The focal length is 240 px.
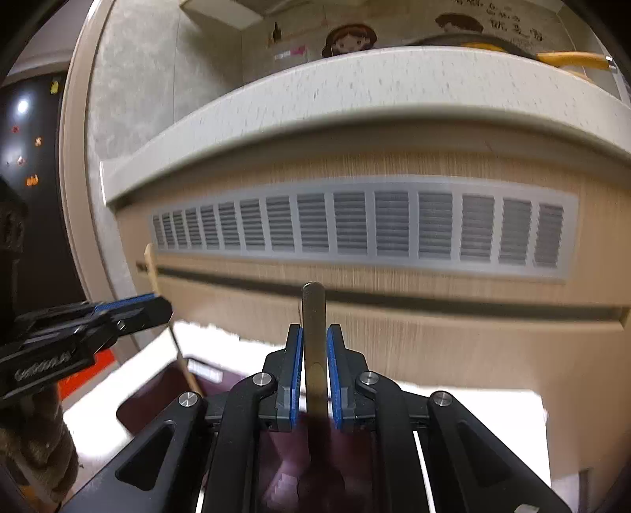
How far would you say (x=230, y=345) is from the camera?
0.342 meters

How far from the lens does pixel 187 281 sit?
0.383 meters

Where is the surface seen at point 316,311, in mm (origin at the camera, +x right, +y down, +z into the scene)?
(1, 21, 114)

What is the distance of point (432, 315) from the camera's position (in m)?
0.219

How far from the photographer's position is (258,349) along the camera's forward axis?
328 millimetres

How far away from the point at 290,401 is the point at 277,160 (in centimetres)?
21.6

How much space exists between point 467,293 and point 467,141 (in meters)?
0.132

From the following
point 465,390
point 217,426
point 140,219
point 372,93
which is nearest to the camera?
point 217,426

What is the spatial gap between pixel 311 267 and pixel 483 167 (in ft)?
0.623

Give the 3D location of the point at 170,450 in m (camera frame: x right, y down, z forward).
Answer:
(-0.039, 0.050, 0.043)

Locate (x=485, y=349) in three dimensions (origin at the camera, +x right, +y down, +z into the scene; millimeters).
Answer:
(178, 84, 195)

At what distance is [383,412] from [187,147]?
1.004 ft

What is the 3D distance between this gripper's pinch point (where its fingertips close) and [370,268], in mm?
113

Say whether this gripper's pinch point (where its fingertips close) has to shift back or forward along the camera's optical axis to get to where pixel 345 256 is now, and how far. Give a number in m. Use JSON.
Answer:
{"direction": "forward", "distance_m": 0.100}

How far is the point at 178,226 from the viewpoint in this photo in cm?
32.8

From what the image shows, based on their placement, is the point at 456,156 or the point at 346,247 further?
the point at 346,247

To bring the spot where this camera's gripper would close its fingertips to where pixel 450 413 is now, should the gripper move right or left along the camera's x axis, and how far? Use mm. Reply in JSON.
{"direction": "right", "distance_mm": 42}

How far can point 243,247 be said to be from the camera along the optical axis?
0.281 meters

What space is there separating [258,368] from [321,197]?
227mm

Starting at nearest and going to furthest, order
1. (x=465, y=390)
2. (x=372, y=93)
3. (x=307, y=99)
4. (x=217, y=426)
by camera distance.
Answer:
(x=217, y=426), (x=372, y=93), (x=307, y=99), (x=465, y=390)

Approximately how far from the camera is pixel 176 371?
0.558 ft

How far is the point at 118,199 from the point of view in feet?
1.366

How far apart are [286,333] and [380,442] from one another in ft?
0.871

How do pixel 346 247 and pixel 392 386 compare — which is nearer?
pixel 392 386

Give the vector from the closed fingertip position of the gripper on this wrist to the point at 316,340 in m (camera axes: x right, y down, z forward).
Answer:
(0.000, -0.003, -0.021)

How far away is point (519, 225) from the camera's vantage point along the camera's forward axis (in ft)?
0.480

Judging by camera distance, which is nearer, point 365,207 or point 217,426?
point 217,426
